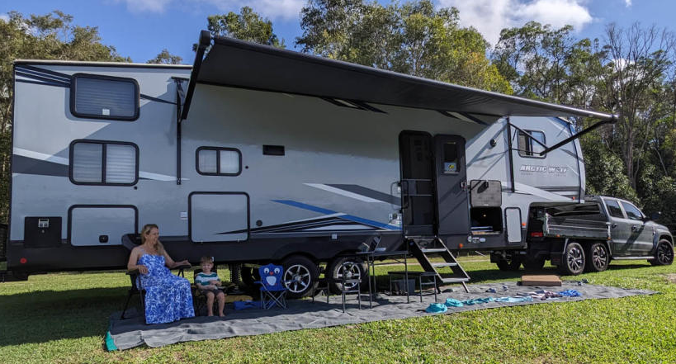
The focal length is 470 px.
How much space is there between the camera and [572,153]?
9.69 m

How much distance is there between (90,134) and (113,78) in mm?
807

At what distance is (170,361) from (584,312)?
14.5 feet

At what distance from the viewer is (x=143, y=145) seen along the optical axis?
6.02m

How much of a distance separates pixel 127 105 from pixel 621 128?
28.6m

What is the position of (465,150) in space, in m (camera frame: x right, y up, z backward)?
(2.25, 0.55, -8.26)

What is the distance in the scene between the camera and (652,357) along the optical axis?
11.9 ft

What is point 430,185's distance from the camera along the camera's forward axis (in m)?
8.00

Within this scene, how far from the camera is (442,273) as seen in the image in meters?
10.6

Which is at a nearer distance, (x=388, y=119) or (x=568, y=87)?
(x=388, y=119)

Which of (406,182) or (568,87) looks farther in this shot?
(568,87)

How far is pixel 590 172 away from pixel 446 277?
20.1 metres

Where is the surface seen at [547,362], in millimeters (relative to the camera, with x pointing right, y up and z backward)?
(1618, -1396, -3596)

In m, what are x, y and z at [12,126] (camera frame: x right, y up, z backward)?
(-3.85, 0.65, -5.53)

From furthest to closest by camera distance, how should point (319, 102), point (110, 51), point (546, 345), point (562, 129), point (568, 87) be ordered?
point (568, 87)
point (110, 51)
point (562, 129)
point (319, 102)
point (546, 345)

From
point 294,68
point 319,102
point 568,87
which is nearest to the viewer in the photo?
point 294,68

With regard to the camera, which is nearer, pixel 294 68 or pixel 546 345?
pixel 546 345

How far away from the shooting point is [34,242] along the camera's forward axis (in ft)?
17.8

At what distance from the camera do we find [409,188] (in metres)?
7.86

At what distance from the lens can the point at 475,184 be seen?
826cm

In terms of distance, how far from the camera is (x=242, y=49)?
5008 millimetres

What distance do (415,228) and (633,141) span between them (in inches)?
974

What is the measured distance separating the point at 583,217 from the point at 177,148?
27.1 ft
